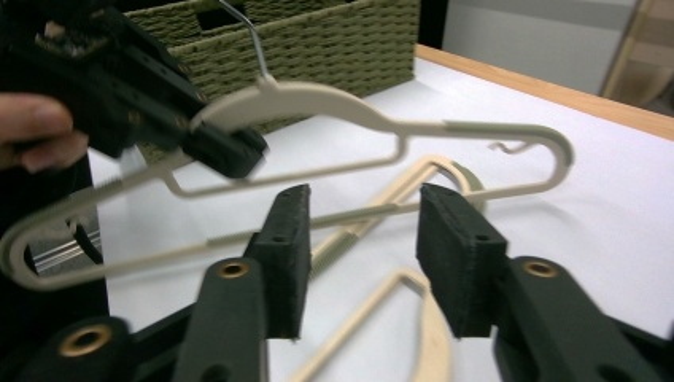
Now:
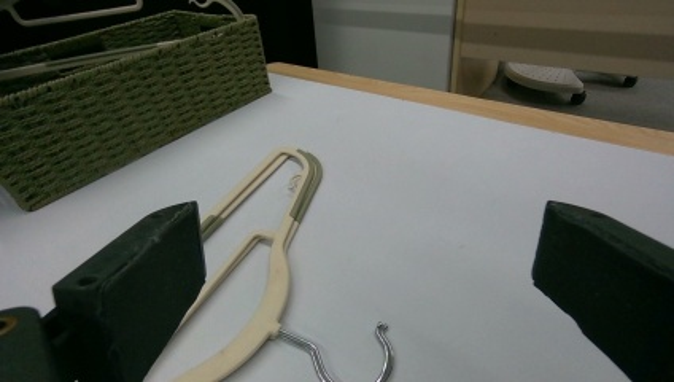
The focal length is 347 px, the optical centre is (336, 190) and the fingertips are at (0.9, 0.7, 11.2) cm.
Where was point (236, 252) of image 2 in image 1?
[375, 293]
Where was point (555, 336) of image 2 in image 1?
out of view
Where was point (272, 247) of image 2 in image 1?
[425, 300]
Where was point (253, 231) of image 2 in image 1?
[399, 267]
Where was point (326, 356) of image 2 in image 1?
out of view
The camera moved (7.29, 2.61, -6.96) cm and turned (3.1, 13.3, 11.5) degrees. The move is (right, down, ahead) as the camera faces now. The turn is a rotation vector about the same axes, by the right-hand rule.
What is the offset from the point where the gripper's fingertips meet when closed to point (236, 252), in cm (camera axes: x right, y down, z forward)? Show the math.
In image 1: (375, 293)
Lens distortion: small
Without the rotation = (375, 293) rotated by (-3.1, -13.3, -11.5) degrees = (317, 311)
Shift in x = 317 - 236 = 81 px
Pixels from centre = 317 - 336 = -19 px
Depth = (focal length * move right - pixels from centre * move ahead) / shift = (347 * 7.29 - (-19) * (-6.96)) / 81 = (2529.63 - 132.24) / 81 = 2397.39 / 81 = 29.6 cm
Right of the camera = (x - centre x) * depth / focal length = (236 - 336) * 29.6 / 347 = -8.5 cm
Down from the camera = (y - centre y) * depth / focal length = (252 - 190) * 29.6 / 347 = 5.3 cm
From the fingertips = (right, down, depth) - fingertips = (-8.5, 5.3, 29.6) - (0.9, 0.7, 11.2) = (-9.4, 4.6, 18.4) cm
Between the fingers? no
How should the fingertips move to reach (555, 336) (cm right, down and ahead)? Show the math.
In image 1: out of view, so can't triangulate
Estimated depth ≈ 21.4 cm
Right of the camera ≈ 13.7 cm
Down from the camera ≈ 9.1 cm
From the fingertips = (right, down, depth) - fingertips = (13.7, 9.1, 21.4) - (0.9, 0.7, 11.2) = (12.8, 8.4, 10.2) cm
Between the fingers? no
